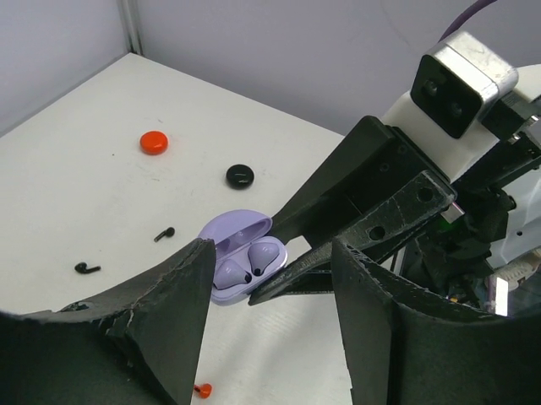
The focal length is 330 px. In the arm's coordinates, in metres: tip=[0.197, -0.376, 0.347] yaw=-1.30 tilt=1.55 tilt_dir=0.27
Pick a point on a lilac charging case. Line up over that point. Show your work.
Lilac charging case: pixel (235, 229)
Where the gripper would land: (263, 278)
Gap right in the image ≈ -0.017 m
Gap up in the image ≈ 0.016 m
Image right, in the arm's axes = (cos(yaw), sin(yaw)) = (cos(-1.30), sin(-1.30)) = (0.267, -0.964)
Image up, in the arm's axes = (-sin(yaw), cos(yaw)) = (0.964, 0.267)
Move = gap right * image right + gap up * image up = -0.017 * (0.267, -0.964) + 0.016 * (0.964, 0.267) = (0.011, 0.021) m
Target = tip + move = (0.197, -0.376) + (0.011, 0.021) = (0.208, -0.355) m
Length of the move = sqrt(0.011^2 + 0.021^2) = 0.024 m
Already lined up (within 0.02 m)? 0.024 >= 0.02, so no
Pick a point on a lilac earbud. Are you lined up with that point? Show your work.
Lilac earbud: pixel (262, 253)
Where the gripper would land: (263, 278)
Gap right in the image ≈ -0.001 m
Gap up in the image ≈ 0.011 m
Image right, in the arm's axes = (cos(yaw), sin(yaw)) = (cos(-1.30), sin(-1.30)) = (0.267, -0.964)
Image up, in the arm's axes = (-sin(yaw), cos(yaw)) = (0.964, 0.267)
Move = gap right * image right + gap up * image up = -0.001 * (0.267, -0.964) + 0.011 * (0.964, 0.267) = (0.010, 0.004) m
Target = tip + move = (0.197, -0.376) + (0.010, 0.004) = (0.207, -0.372) m
Length of the move = sqrt(0.010^2 + 0.004^2) = 0.011 m
Lined up (within 0.02 m)? 0.011 < 0.02, so yes
